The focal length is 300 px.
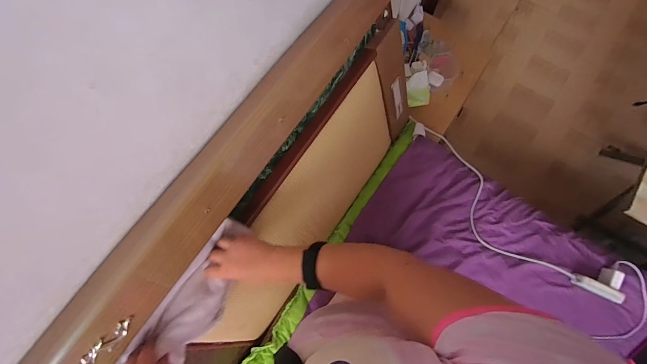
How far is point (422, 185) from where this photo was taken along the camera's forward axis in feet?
3.23

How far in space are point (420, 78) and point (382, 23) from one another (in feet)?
1.25

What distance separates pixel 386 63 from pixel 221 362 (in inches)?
35.08

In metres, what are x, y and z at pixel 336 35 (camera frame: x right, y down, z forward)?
(0.023, -0.266, 0.556)

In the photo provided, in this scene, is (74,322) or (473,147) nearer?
(74,322)

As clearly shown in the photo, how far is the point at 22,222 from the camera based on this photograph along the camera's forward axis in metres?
0.36

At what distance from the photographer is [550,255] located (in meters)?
0.92

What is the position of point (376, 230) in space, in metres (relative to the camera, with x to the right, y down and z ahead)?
(0.165, 0.150, 0.945)

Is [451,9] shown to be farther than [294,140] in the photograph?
Yes

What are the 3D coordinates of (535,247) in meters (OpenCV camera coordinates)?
(0.641, 0.197, 0.921)

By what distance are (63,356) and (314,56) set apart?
589 millimetres

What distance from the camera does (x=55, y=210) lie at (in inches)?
15.46

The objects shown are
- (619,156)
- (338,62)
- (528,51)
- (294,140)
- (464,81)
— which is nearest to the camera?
(338,62)

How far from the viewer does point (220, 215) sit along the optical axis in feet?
1.71

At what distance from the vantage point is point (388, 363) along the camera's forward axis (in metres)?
0.23

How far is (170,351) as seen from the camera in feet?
1.75

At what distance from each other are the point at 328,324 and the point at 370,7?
58.0cm

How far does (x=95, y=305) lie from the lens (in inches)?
17.03

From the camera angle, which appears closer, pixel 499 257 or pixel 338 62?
pixel 338 62

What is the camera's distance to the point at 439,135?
1.04m

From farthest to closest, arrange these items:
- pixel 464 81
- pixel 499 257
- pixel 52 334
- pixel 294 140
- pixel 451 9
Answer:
pixel 451 9
pixel 464 81
pixel 499 257
pixel 294 140
pixel 52 334

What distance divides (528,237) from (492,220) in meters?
0.11

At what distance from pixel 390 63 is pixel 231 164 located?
19.49 inches
